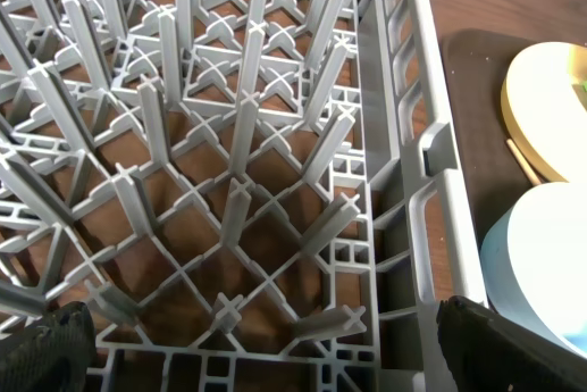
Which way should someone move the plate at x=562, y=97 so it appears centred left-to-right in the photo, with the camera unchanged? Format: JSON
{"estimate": "left"}

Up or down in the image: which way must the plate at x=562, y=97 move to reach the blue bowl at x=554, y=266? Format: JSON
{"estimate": "down"}

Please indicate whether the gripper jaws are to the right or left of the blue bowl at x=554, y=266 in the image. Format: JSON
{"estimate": "left"}

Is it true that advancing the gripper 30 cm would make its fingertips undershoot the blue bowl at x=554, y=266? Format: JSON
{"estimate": false}

